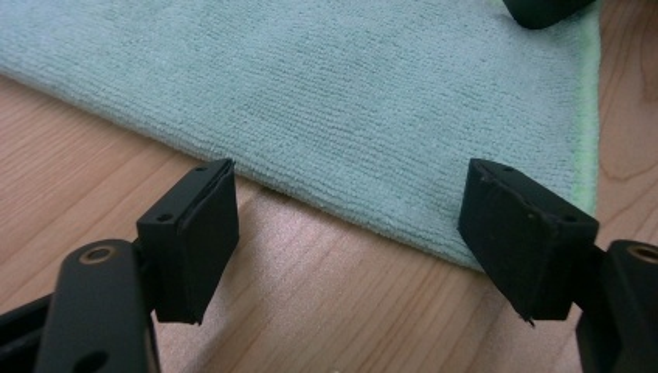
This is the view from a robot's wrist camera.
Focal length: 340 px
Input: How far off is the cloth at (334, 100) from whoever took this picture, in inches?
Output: Roughly 4.4 in from the viewpoint.
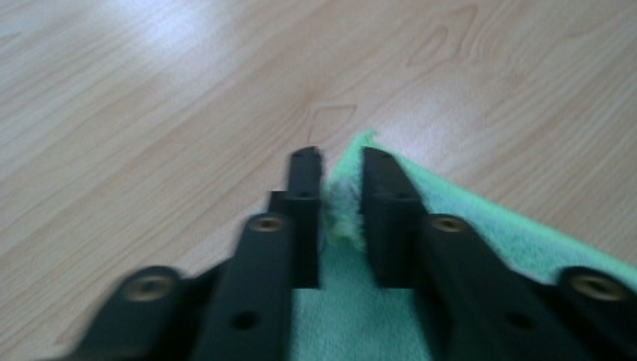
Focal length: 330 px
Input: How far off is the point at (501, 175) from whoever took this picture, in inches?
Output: Roughly 5.6 in from the viewpoint.
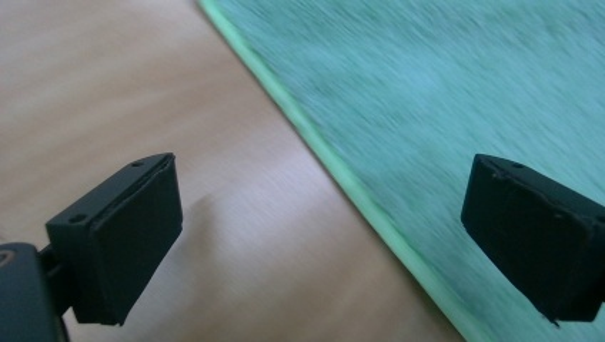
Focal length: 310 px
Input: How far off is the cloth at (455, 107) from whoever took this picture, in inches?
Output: Roughly 5.2 in from the viewpoint.
